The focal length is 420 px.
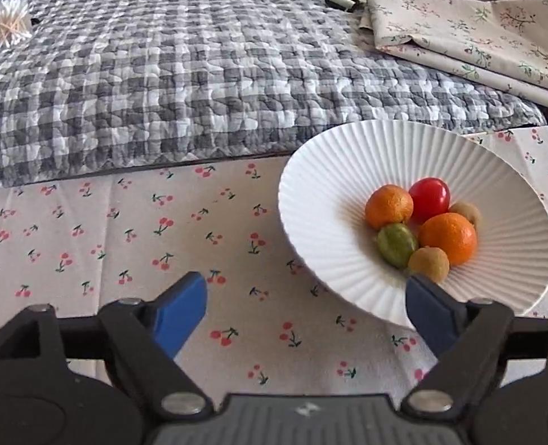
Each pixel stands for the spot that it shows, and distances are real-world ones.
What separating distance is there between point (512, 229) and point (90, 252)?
13.15 inches

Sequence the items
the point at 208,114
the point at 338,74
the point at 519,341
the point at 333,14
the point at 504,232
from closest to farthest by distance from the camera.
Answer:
the point at 519,341 → the point at 504,232 → the point at 208,114 → the point at 338,74 → the point at 333,14

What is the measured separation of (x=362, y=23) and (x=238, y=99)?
0.735 feet

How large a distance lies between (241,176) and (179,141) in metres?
0.066

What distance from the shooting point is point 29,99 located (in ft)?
1.174

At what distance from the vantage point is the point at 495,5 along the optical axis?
51.4 centimetres

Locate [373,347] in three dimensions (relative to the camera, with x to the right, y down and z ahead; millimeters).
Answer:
(63, 82, 260)

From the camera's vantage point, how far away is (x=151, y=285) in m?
0.293

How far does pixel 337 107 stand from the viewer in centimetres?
38.9

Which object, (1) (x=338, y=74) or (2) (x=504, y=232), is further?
(1) (x=338, y=74)

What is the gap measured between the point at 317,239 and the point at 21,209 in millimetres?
270

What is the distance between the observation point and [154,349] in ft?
0.271

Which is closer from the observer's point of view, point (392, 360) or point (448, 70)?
point (392, 360)

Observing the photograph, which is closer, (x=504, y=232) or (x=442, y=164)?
(x=504, y=232)

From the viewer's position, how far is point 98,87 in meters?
0.370

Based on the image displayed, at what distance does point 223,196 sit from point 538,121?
0.357 meters

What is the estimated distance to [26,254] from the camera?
12.07 inches

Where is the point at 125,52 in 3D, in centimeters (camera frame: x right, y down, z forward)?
(-16.1, -17.6, 39.9)

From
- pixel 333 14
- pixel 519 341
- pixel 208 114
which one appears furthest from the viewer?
pixel 333 14

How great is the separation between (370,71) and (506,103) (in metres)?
0.162

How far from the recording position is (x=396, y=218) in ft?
0.971

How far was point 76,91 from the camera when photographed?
0.366 meters

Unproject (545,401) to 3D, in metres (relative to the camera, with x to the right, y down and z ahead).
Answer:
(0.042, 0.030, 0.052)
